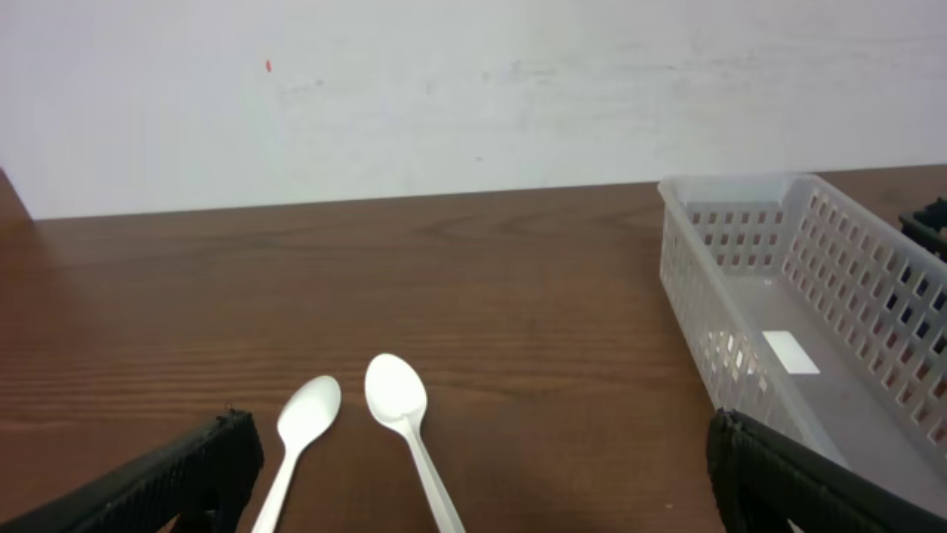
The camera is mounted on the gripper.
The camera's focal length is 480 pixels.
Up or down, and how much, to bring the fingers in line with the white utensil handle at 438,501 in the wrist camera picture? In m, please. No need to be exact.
Offset is 0.16 m down.

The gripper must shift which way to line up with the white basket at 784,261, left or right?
Right, that's it.

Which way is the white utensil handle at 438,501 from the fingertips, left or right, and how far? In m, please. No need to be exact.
My estimate is 0.02 m left.

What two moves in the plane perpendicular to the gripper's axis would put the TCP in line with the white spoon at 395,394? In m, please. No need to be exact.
In the tool frame, pointing the fingers straight at the white spoon at 395,394 calls for a shift of 0.05 m left and 0.14 m down.

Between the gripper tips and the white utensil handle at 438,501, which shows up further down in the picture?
The white utensil handle at 438,501 is further down in the picture.

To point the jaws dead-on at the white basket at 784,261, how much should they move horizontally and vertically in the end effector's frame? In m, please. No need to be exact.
The in-plane displacement from the gripper axis to the white basket at 784,261 amounts to 0.27 m right and 0.11 m down.

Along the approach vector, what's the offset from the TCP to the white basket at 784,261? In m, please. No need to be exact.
Estimated 0.31 m.

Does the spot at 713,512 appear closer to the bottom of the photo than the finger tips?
Yes.

